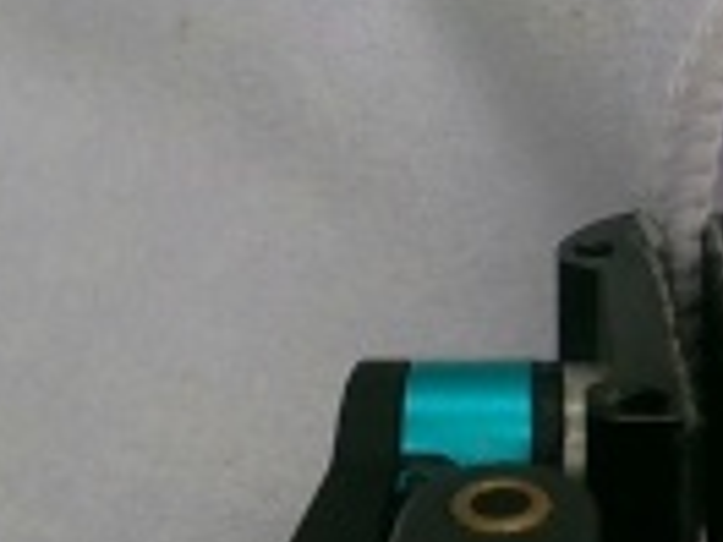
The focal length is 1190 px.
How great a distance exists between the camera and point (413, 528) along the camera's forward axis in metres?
0.068

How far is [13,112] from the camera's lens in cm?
19.3

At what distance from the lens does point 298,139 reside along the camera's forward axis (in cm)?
17.1

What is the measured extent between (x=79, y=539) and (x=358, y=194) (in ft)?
0.183

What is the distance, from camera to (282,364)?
0.145 metres

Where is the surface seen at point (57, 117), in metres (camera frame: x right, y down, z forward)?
(-0.045, -0.023, 0.190)

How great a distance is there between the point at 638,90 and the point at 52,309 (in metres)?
0.088

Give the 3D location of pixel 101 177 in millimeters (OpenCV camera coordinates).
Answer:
(-37, -14, 181)

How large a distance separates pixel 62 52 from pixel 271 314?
2.67 inches

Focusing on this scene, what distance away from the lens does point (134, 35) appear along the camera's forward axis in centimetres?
19.1

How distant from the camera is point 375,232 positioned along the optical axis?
159 mm

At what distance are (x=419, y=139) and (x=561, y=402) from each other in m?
0.084

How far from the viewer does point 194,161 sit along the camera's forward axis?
17.7 cm

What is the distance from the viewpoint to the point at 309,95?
0.173 meters

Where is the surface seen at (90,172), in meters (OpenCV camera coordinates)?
(-0.038, -0.014, 0.181)

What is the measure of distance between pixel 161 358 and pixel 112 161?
0.138ft

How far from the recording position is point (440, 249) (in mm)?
151
